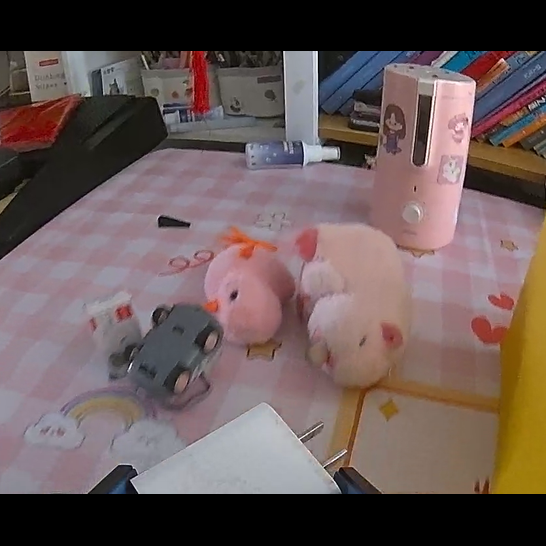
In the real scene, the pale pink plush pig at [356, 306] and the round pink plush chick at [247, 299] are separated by 3 inches, point to point.
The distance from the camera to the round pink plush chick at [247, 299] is 12 inches.
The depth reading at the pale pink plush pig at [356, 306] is 11 inches.
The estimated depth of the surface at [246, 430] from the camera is 5 inches.
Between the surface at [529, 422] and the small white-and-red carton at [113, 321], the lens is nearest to the surface at [529, 422].
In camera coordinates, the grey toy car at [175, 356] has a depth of 10 inches.
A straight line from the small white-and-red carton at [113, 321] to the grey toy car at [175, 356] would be 2 inches long.
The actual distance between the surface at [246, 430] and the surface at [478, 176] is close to 23 inches.
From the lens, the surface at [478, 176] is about 24 inches away.
